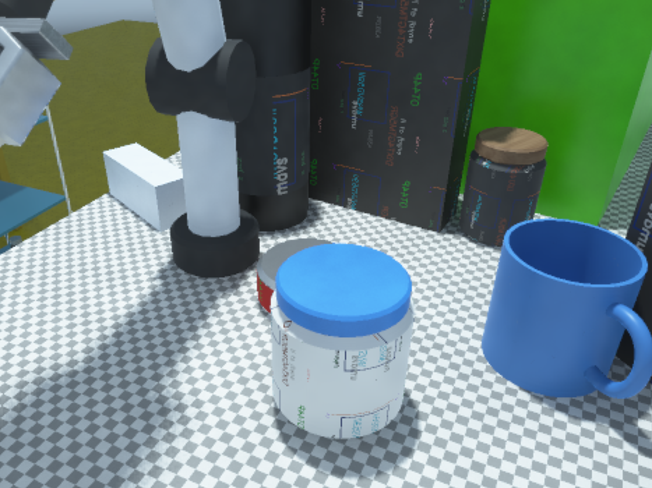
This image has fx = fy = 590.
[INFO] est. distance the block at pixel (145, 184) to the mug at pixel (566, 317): 16 in
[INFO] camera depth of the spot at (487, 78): 24 in
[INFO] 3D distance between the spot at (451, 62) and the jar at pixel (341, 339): 12 in
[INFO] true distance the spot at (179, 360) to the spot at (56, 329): 4 in
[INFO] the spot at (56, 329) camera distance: 18 in
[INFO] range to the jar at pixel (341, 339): 13 in
